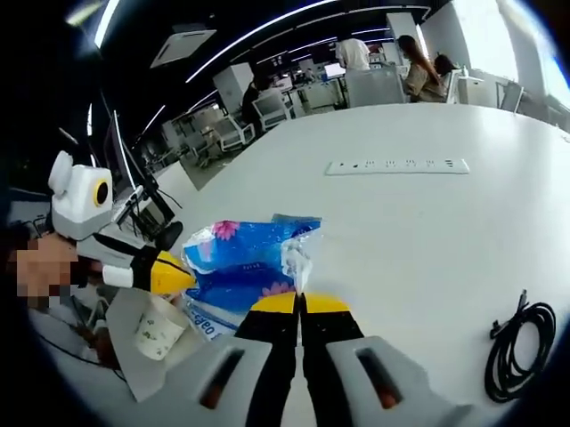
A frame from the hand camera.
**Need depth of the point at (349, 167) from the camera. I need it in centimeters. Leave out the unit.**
36.3

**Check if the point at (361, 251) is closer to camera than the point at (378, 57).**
yes

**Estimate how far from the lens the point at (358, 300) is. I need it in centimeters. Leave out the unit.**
16.6

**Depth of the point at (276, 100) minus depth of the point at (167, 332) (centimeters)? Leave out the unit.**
234.5

